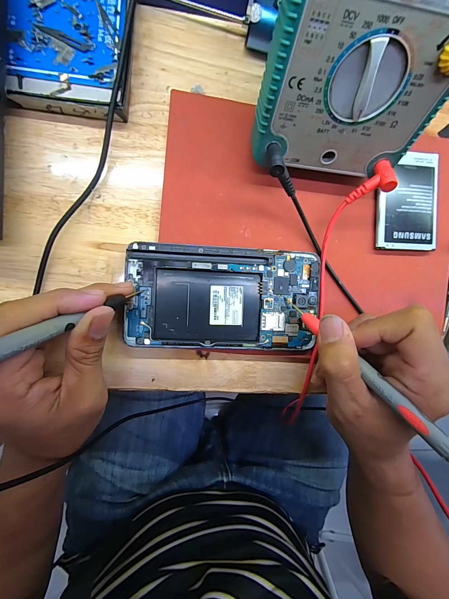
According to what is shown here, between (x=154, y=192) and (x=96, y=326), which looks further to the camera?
(x=154, y=192)

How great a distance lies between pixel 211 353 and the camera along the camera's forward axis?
22.6cm

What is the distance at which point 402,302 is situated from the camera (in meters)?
0.235

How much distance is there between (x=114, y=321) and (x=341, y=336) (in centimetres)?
16.4

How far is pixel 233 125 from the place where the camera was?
212mm

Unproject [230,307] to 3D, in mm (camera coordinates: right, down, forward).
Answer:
(4, 6, 216)

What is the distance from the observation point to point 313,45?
140 millimetres

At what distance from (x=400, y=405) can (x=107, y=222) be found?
0.229 meters

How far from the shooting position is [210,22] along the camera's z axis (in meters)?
0.218

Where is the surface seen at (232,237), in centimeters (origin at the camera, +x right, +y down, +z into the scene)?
(0.7, -4.8, 21.5)

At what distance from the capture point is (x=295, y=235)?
8.72 inches

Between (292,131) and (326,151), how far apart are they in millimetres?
29

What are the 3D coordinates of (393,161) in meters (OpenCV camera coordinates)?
(0.119, -0.097, 0.195)

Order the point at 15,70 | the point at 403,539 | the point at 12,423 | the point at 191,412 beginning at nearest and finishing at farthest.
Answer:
the point at 12,423, the point at 15,70, the point at 403,539, the point at 191,412

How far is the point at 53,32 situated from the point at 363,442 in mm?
355

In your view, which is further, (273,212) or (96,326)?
(273,212)

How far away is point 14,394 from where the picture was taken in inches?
5.39

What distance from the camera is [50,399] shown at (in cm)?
15.6

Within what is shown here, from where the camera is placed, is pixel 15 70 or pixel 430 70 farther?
pixel 15 70

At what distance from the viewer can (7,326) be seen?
13.1 cm

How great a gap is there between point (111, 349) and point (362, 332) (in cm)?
17.9

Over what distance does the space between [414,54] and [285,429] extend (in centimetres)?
42.1

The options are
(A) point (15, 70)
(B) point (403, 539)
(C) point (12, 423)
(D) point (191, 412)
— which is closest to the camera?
(C) point (12, 423)
